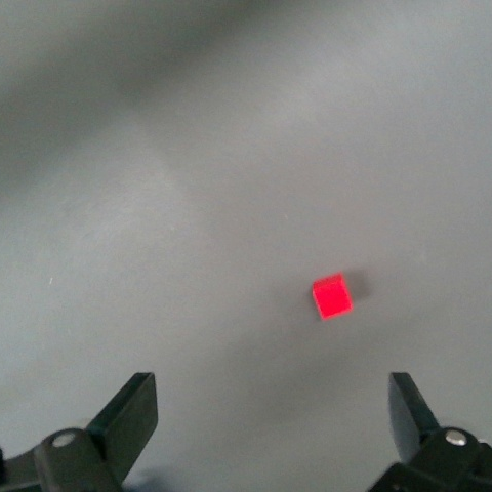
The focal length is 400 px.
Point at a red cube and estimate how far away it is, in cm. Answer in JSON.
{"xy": [332, 296], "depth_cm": 43.2}
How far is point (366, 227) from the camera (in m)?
0.446
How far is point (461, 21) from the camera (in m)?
0.396
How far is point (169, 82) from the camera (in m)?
0.430
